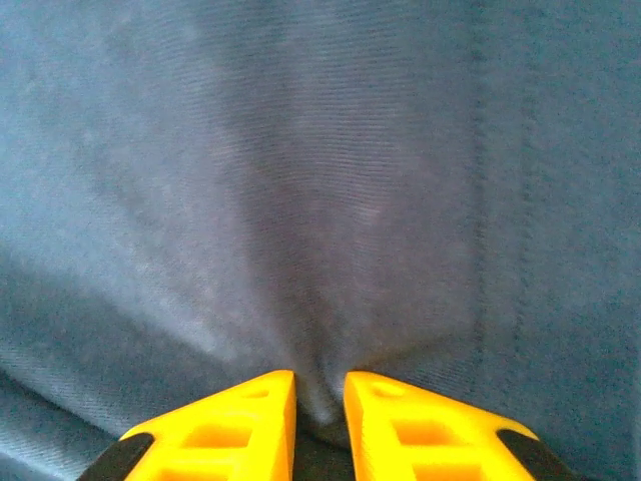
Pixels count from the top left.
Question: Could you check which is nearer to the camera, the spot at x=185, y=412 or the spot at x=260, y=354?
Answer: The spot at x=185, y=412

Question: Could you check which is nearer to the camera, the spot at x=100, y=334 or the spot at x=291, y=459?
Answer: The spot at x=291, y=459

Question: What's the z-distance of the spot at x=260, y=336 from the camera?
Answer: 3.5 inches

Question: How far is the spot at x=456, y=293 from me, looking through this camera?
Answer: 2.8 inches

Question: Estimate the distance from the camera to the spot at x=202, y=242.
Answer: 3.2 inches

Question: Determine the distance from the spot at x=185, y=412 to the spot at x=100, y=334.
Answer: 2.1 inches

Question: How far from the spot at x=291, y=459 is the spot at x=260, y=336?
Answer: 1.1 inches

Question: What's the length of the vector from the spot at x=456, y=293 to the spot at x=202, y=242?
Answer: 2.0 inches

